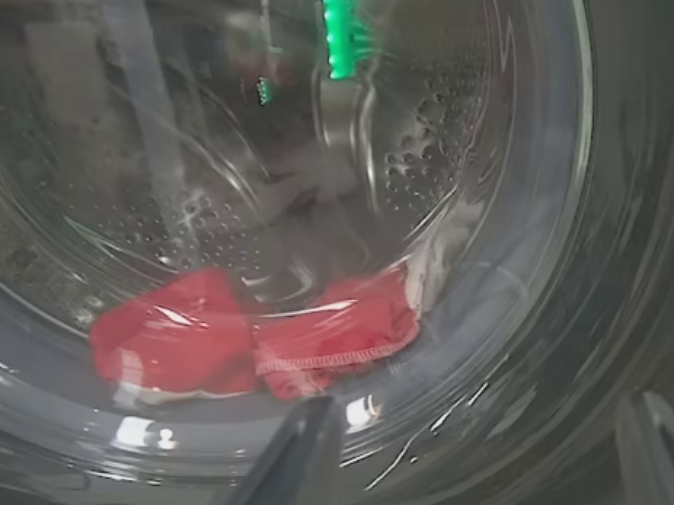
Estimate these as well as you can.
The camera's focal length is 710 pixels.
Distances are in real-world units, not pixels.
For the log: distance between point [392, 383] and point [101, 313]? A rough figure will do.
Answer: 0.14 m.
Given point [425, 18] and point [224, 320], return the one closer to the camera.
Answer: Point [425, 18].
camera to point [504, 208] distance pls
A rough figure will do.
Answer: 0.33 m.
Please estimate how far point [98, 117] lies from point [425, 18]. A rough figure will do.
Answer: 0.15 m.
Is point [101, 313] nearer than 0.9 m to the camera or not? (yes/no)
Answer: Yes.
